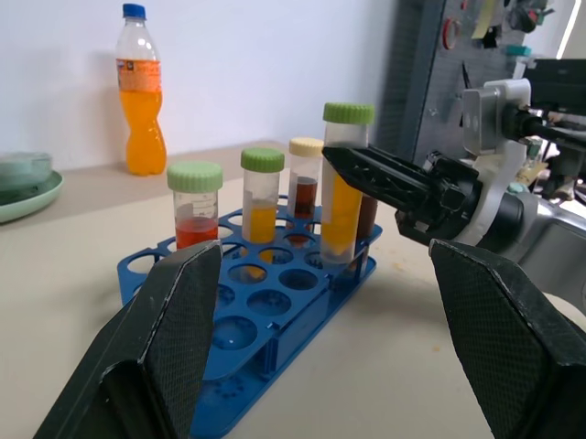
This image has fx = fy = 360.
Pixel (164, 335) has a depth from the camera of 6.4 cm.
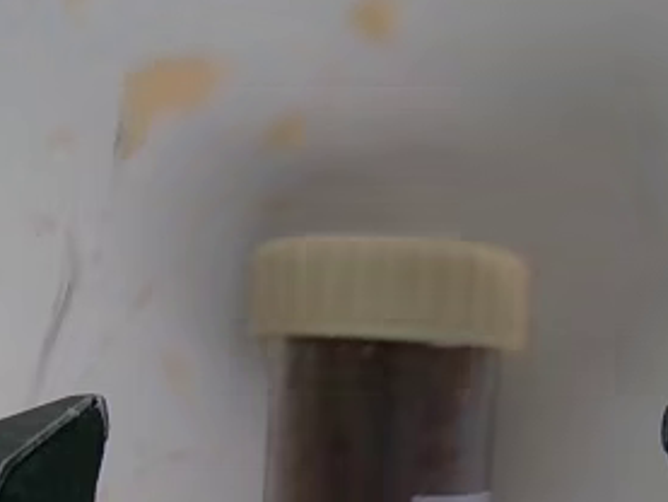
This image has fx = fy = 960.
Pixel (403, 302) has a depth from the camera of 11.3 cm.
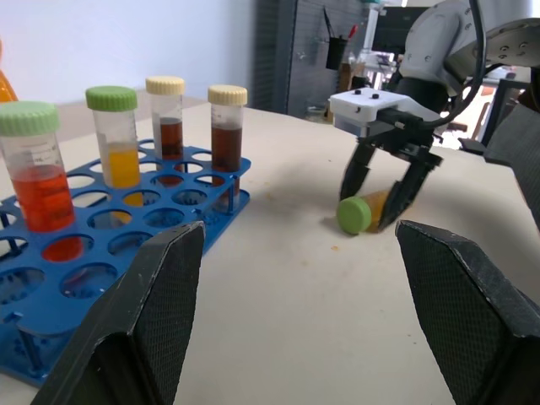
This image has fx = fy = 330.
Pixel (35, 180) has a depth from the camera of 19.3 cm.
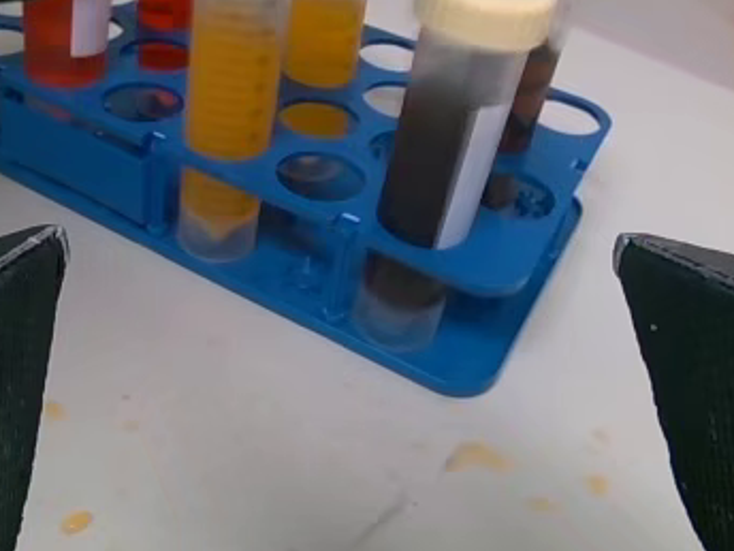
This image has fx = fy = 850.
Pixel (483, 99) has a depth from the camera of 21.4 cm.
